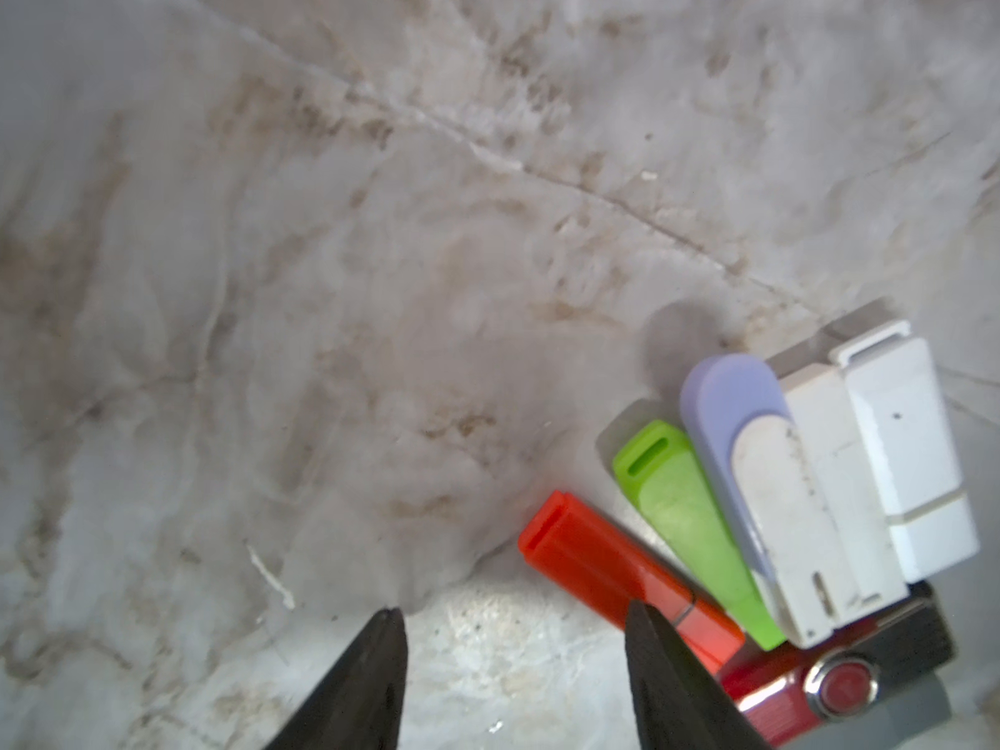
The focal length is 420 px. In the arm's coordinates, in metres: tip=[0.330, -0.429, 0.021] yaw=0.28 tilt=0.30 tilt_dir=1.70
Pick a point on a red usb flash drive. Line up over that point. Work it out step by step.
Red usb flash drive: at (571, 542)
Where the gripper would land: (518, 622)
Error right in the picture ≈ 0.011 m
Error up in the picture ≈ 0.020 m
Picture right, in the arm's axes = (cos(yaw), sin(yaw)) = (cos(0.28), sin(0.28)) = (0.961, 0.276)
Picture up, in the arm's axes = (-sin(yaw), cos(yaw)) = (-0.276, 0.961)
Move = error right · picture right + error up · picture up = 0.011 · (0.961, 0.276) + 0.020 · (-0.276, 0.961) = (0.005, 0.022) m
Goal = tip + move = (0.330, -0.429) + (0.005, 0.022) = (0.335, -0.407) m
Length of the move = √(0.005² + 0.022²) = 0.023 m
Lined up to begin with (within 0.02 m)? 0.023 ≥ 0.02, so no
